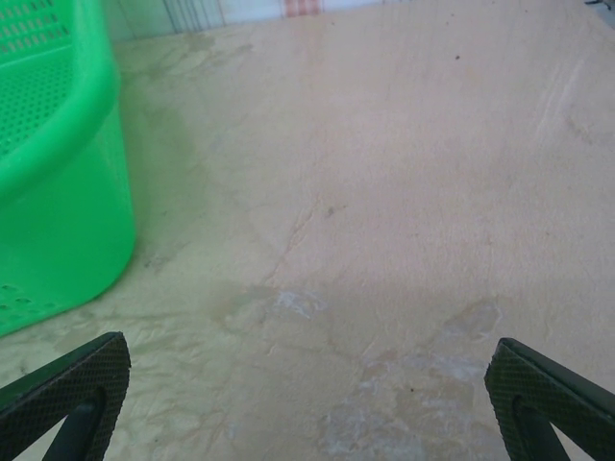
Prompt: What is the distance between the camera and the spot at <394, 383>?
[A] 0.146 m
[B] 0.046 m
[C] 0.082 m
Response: A

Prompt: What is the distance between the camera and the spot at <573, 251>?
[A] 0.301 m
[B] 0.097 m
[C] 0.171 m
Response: C

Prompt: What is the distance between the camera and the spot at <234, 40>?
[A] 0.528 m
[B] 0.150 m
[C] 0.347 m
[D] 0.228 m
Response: C

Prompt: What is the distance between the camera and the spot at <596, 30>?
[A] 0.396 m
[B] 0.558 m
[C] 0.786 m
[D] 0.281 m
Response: D

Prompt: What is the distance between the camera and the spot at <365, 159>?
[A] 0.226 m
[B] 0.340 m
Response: A

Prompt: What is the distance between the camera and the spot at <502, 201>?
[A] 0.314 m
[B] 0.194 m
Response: B

